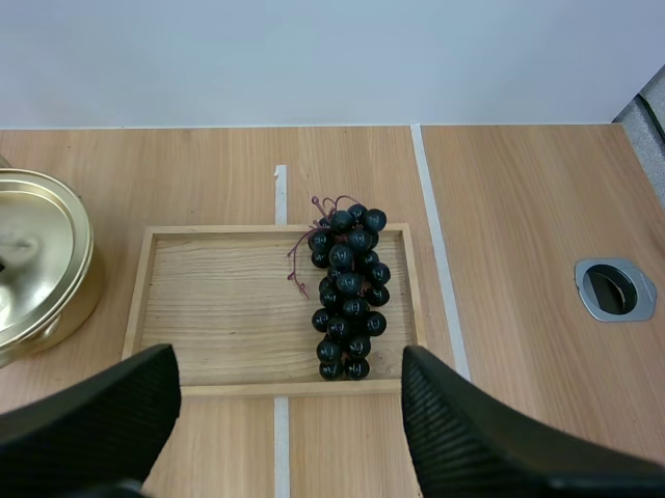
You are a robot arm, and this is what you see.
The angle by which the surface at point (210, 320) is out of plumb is 90°.
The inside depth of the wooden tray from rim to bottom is 0.015 m.
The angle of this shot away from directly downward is 26°.
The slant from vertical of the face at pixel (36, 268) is 81°.
